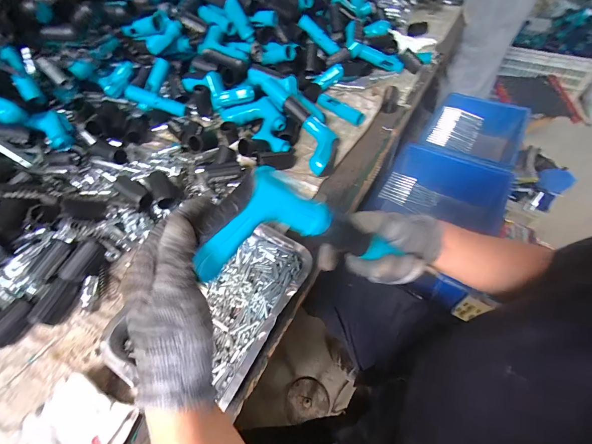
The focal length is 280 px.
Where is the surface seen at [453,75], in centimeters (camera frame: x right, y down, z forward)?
(62.0, -57.5, 110.3)

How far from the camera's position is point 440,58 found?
0.763 m

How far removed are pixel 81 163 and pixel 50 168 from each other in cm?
4.8

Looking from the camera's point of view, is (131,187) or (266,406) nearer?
(131,187)

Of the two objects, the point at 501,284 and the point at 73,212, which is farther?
the point at 73,212

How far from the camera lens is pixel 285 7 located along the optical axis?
67.9 cm

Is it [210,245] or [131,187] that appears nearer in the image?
[210,245]

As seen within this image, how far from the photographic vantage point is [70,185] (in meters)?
0.531

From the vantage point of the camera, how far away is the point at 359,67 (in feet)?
2.368

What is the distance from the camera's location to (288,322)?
0.392 meters

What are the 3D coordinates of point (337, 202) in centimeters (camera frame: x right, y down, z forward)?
(7.5, -3.5, 51.4)

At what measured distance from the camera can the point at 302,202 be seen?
251 millimetres

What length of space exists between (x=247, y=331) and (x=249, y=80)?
528 millimetres

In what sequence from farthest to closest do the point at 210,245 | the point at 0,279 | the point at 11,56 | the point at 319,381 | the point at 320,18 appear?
the point at 319,381
the point at 320,18
the point at 11,56
the point at 0,279
the point at 210,245

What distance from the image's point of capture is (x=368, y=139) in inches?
23.33

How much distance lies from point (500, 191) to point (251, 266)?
787 millimetres

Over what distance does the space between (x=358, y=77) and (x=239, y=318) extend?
2.101ft

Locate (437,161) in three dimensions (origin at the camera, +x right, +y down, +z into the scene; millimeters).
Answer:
(410, -174, 813)

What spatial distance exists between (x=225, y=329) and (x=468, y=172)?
2.585 ft

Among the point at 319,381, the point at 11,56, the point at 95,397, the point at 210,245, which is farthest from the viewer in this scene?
the point at 319,381

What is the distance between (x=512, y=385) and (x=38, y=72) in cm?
90.5

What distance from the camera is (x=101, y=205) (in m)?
0.479

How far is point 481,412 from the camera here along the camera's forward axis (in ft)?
0.746
